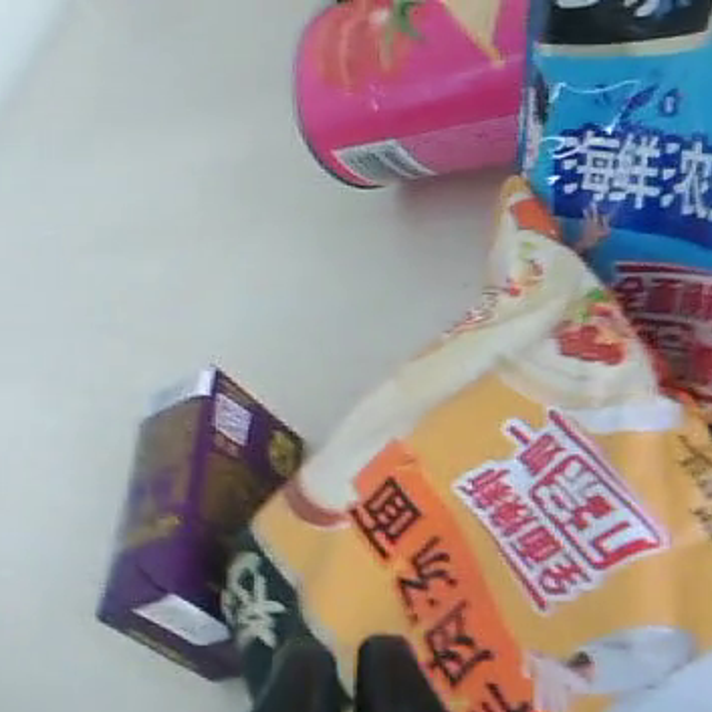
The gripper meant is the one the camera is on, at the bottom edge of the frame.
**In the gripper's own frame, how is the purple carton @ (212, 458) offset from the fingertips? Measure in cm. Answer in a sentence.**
Shift 4.0 cm to the left, 4.1 cm down and 18.7 cm forward.

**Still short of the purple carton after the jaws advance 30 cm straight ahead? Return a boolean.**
false

